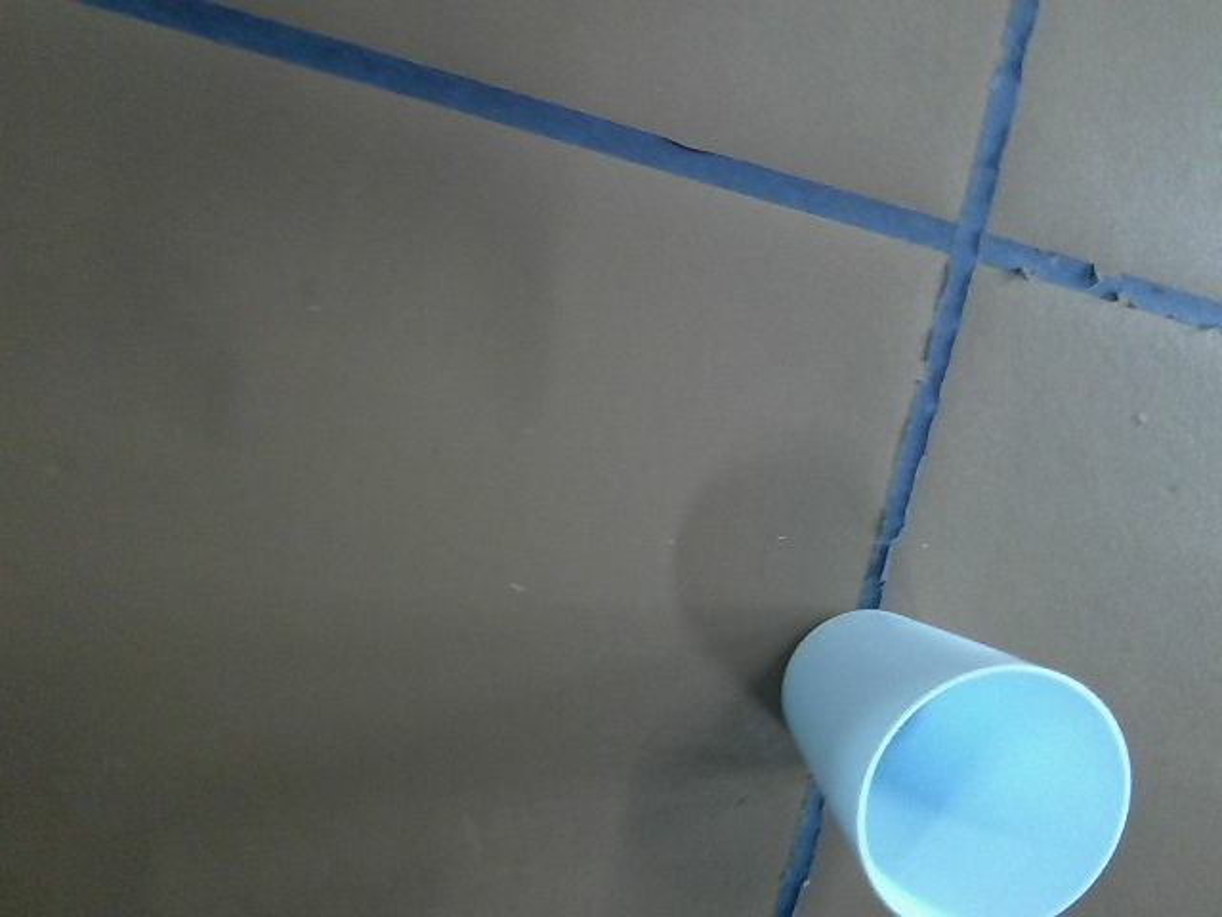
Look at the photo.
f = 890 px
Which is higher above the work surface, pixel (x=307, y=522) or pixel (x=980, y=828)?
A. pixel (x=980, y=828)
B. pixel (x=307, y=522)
A
